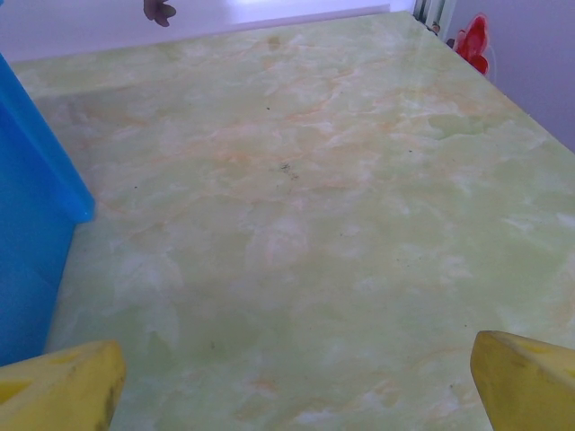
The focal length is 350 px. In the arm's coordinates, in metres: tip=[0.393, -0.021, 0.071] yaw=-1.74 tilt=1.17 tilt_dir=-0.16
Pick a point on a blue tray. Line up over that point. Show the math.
Blue tray: pixel (45, 197)
Going straight down, the gripper lands at: (301, 410)
Offset right in the image ≈ -0.124 m
Offset up in the image ≈ 0.089 m
Image right, in the arm's axes = (cos(yaw), sin(yaw)) = (cos(-1.74), sin(-1.74)) = (-0.168, -0.986)
Image up, in the arm's axes = (-sin(yaw), cos(yaw)) = (0.986, -0.168)
Move = offset right × image right + offset up × image up = -0.124 × (-0.168, -0.986) + 0.089 × (0.986, -0.168) = (0.109, 0.107) m
Goal = tip + move = (0.393, -0.021) + (0.109, 0.107) = (0.502, 0.086) m
Distance to move = √(0.109² + 0.107²) = 0.153 m
Lined up already (within 0.02 m)? 0.153 ≥ 0.02, so no
